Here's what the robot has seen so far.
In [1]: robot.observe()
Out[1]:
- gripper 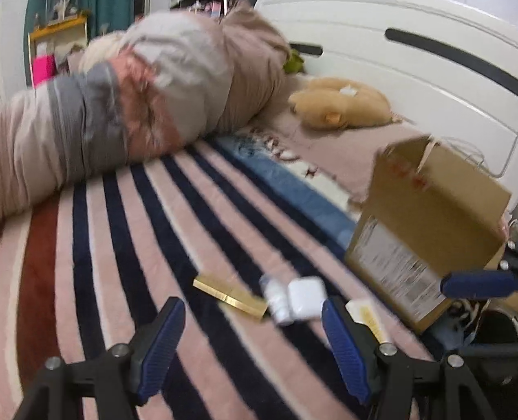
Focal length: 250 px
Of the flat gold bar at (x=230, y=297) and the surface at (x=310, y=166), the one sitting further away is the surface at (x=310, y=166).
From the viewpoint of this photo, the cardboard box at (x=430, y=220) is 19 cm away.
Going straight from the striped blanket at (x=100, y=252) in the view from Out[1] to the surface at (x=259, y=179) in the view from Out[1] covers 32 cm.
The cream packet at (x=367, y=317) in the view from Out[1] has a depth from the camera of 24 cm.
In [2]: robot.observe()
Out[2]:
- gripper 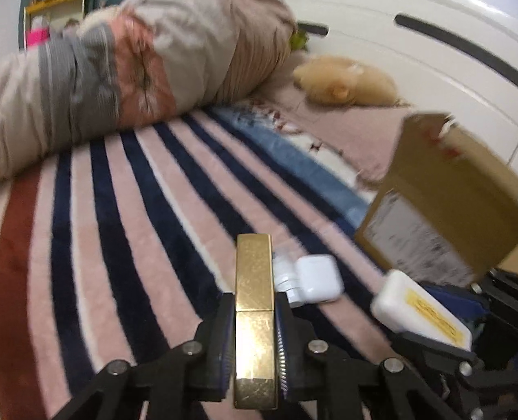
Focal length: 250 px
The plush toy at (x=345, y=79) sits 46 cm from the camera.
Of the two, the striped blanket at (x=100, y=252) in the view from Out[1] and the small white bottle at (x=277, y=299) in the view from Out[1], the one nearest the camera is the small white bottle.
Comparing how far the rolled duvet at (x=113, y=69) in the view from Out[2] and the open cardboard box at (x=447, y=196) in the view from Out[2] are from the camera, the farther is the rolled duvet.
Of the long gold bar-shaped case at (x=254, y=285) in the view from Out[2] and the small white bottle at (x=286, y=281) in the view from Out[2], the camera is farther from the small white bottle.
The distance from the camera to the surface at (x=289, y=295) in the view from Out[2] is 21 cm.
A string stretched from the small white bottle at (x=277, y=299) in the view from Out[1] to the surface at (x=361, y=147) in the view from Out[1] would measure 36 cm.
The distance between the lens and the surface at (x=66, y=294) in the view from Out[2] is 18 cm.
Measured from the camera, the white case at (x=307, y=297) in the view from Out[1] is 26 cm away.
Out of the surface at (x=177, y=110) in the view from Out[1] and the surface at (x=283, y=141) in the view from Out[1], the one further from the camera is the surface at (x=283, y=141) in the view from Out[1].
